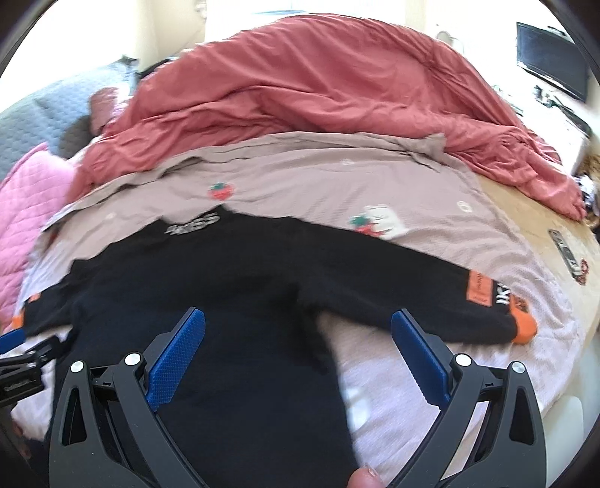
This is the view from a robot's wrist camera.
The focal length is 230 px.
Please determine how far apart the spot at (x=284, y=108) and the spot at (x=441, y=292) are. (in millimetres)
551 millimetres.

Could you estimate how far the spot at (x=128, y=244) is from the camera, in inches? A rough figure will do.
14 inches.

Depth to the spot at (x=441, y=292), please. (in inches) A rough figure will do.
10 inches.

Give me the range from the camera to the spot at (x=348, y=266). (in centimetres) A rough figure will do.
29 centimetres.

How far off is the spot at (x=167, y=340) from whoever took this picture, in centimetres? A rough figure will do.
8 centimetres.

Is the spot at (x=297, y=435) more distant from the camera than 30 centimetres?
No.

